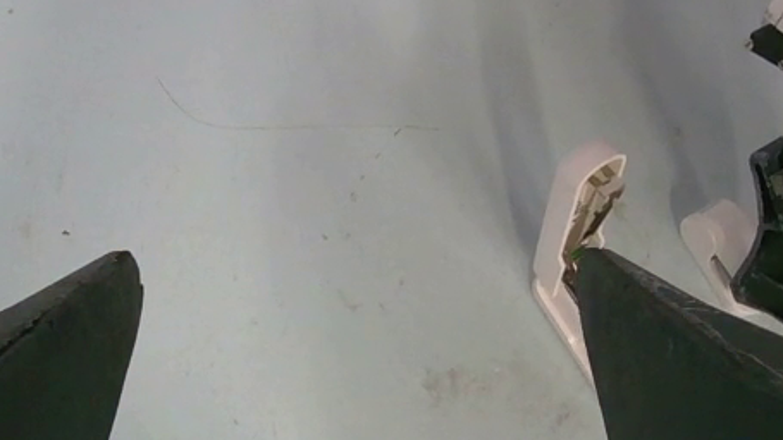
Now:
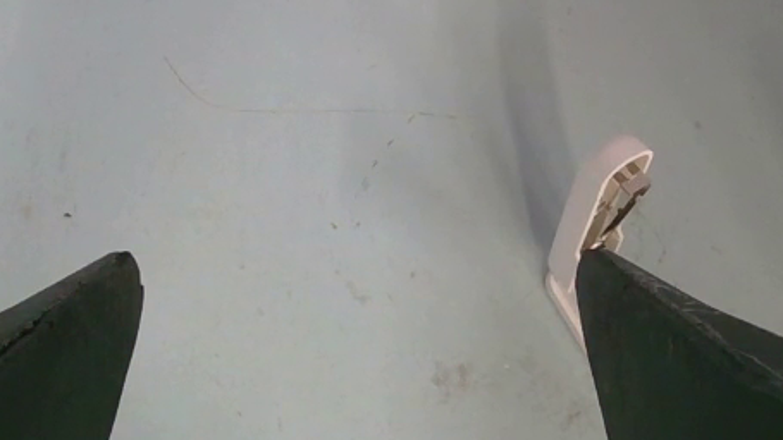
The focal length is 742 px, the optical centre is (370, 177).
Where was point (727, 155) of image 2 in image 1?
[708, 159]
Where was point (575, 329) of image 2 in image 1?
[564, 332]
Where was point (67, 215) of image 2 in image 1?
[65, 233]
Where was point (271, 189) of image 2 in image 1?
[262, 203]
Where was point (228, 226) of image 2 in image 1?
[220, 239]
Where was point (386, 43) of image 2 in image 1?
[371, 60]
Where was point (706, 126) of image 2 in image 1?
[686, 131]
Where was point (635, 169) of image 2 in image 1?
[610, 173]
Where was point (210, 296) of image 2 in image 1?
[205, 308]
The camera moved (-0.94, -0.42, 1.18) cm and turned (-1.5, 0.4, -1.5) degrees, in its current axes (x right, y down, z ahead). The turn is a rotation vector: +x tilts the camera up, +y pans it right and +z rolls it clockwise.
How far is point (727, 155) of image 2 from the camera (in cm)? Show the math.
Match in image 1: (708, 159)
Lens distortion: small
With the camera's turn undone = (708, 159) rotated by (1.5, -0.4, 1.5) degrees = (703, 148)
Shift in x = 703 - 727 = -24 px
Pixels from centre = 703 - 370 = 333 px
Depth = (focal length * move right - pixels from centre * move ahead) / shift = (742 * (-0.94) - 333 * 1.18) / (-24) = (-697.48 - 392.94) / (-24) = -1090.42 / (-24) = 45.4 cm
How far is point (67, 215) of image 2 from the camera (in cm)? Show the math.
Match in image 1: (65, 233)
Lens distortion: small
With the camera's turn undone = (65, 233) rotated by (1.5, -0.4, 1.5) degrees = (58, 206)
Shift in x = 58 - 67 = -9 px, too small to triangulate
Depth by eye ~ 37.0 cm
